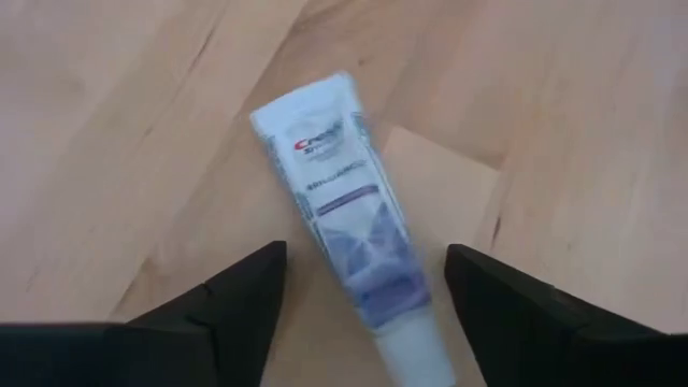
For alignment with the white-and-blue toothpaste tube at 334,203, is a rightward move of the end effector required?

No.

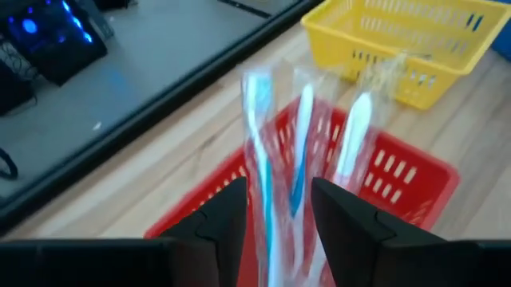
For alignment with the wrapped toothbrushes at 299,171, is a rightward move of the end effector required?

Yes.

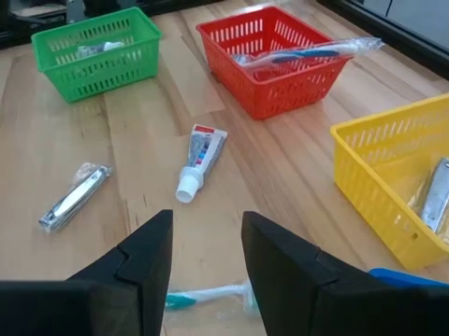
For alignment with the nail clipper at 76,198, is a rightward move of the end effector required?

No.

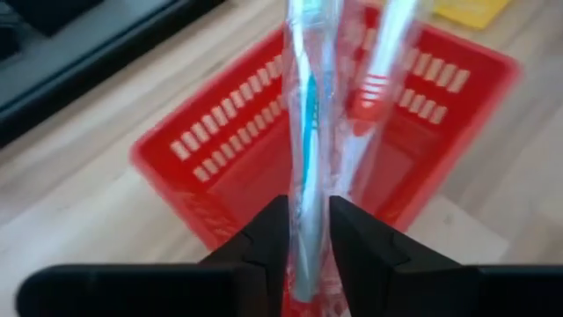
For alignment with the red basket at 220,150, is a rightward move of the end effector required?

No.

